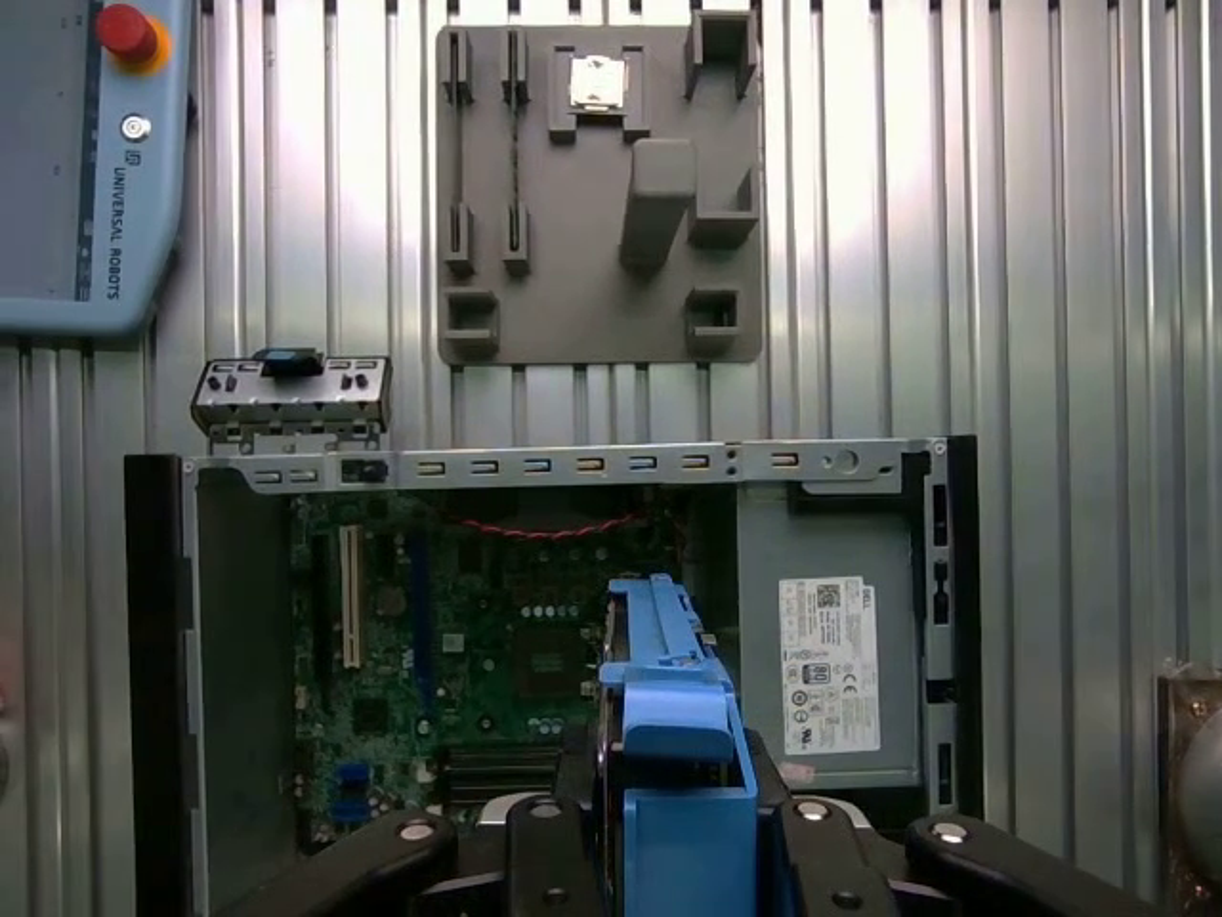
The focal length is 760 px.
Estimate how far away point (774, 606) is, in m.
0.331
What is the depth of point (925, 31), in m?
0.494
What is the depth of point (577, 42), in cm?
47.5
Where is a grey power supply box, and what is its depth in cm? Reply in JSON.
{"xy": [833, 661], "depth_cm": 33.1}
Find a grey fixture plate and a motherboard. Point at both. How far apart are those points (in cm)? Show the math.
Grey fixture plate: pixel (594, 193), depth ≈ 47.9 cm
Motherboard: pixel (487, 650), depth ≈ 46.9 cm
Offset in the image plane ≈ 29.5 cm
Depth offset = 47.9 − 46.9 = 1.0 cm
Distance = √(offset in the image plane² + depth offset²) = √(29.5² + 1.0²) = 29.5 cm
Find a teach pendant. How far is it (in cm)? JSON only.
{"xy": [86, 174], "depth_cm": 45.0}
